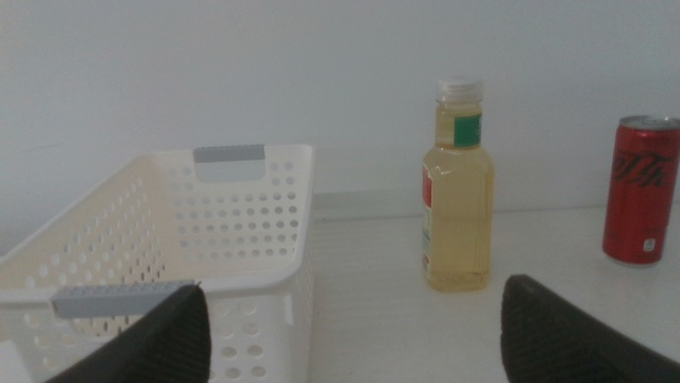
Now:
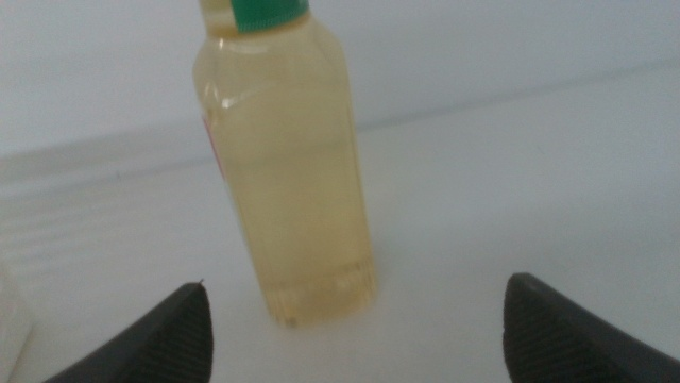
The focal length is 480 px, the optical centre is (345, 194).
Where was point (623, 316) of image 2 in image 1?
[625, 312]
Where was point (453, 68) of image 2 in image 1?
[533, 182]
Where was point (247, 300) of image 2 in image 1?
[412, 283]
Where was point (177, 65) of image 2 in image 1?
[372, 159]
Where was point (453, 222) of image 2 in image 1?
[530, 264]
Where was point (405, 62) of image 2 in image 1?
[504, 174]
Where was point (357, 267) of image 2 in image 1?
[480, 267]
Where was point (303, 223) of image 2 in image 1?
[460, 235]
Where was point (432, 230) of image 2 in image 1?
[518, 265]
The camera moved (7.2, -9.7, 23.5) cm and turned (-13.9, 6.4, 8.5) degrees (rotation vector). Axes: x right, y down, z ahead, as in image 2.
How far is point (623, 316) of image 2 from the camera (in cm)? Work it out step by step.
Match in image 1: (625, 312)
Lens distortion: small
With the camera's turn undone = (625, 312) rotated by (13.9, -6.4, -8.5) degrees = (558, 155)
Disparity in y = 155 − 316 = -161 px
Pixels from centre = 155 − 194 = -39 px
Depth = (focal length × move down − pixels from centre × move ahead) / disparity = (480 × (-9.7) − (-39) × 23.5) / (-161) = (-4656 − (-916.5)) / (-161) = -3739.5 / (-161) = 23.2 cm
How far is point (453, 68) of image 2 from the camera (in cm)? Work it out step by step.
Match in image 1: (533, 182)
Lens distortion: small
With the camera's turn undone = (533, 182) rotated by (13.9, -6.4, -8.5) degrees = (468, 41)
Disparity in y = 41 − 68 = -27 px
Pixels from centre = 41 − 194 = -153 px
Depth = (focal length × move down − pixels from centre × move ahead) / disparity = (480 × (-9.7) − (-153) × 23.5) / (-27) = (-4656 − (-3595.5)) / (-27) = -1060.5 / (-27) = 39.3 cm
